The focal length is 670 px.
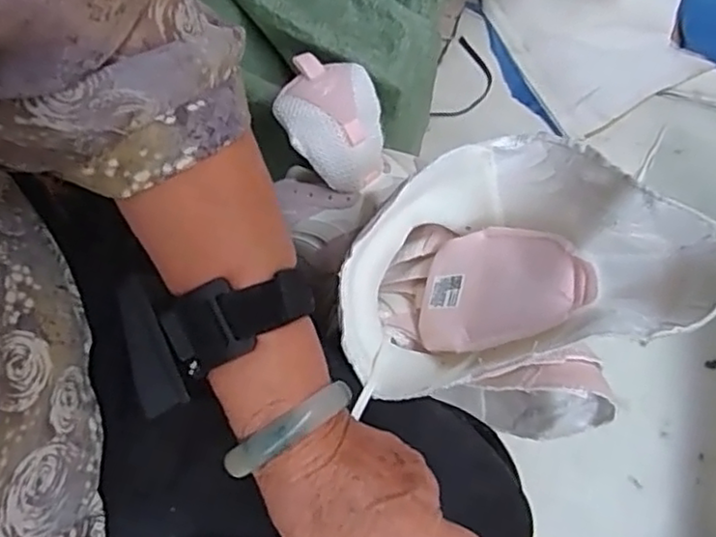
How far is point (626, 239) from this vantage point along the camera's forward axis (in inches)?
14.65

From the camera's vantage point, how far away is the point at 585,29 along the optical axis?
3.367 ft

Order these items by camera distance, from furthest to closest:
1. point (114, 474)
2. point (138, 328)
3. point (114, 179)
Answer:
point (114, 474), point (138, 328), point (114, 179)

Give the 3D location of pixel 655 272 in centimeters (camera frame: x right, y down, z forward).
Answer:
(16.6, 0.2, 37.4)

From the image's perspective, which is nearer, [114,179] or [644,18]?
[114,179]

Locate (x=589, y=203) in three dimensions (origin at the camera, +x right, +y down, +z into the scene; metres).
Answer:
(0.134, -0.038, 0.387)

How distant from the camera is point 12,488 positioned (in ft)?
0.937

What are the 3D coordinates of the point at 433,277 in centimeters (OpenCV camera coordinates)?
(5.2, 0.6, 46.7)

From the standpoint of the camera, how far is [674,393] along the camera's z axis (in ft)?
2.598

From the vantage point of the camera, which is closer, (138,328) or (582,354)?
(138,328)

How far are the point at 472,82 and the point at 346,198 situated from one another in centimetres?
50.7

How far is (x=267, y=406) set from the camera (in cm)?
29.6

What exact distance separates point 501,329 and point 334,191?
201 millimetres

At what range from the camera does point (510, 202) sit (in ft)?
1.478

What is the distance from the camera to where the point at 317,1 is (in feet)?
2.134

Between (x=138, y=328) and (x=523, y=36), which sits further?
(x=523, y=36)

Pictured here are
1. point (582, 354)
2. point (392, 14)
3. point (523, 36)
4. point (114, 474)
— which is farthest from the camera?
point (523, 36)

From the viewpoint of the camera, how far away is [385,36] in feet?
2.109

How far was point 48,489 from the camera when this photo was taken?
30.5 cm

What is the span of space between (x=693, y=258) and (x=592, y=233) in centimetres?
5.5

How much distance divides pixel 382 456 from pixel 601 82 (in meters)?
0.840

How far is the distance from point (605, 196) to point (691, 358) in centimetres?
51.7
